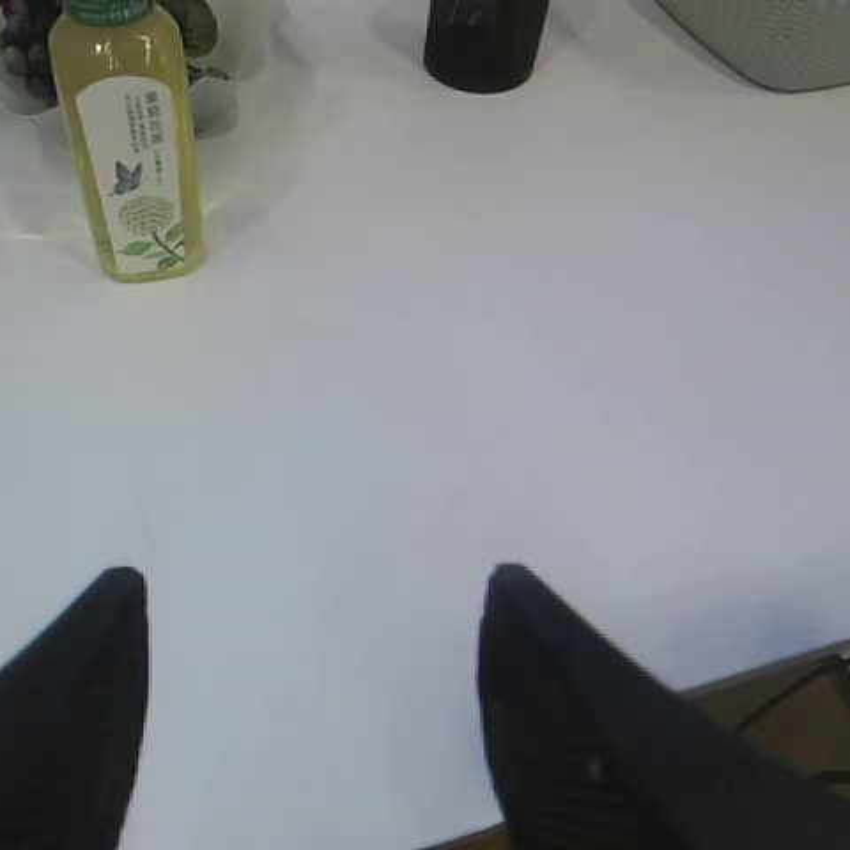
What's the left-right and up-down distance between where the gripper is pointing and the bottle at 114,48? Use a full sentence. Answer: Along its own axes, the gripper should go toward the bottle at 114,48 by 0.086 m left and 0.078 m up.
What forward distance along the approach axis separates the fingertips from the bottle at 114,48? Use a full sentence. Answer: Projected onto the approach axis, the distance from the fingertips to the bottle at 114,48 comes to 0.317 m.
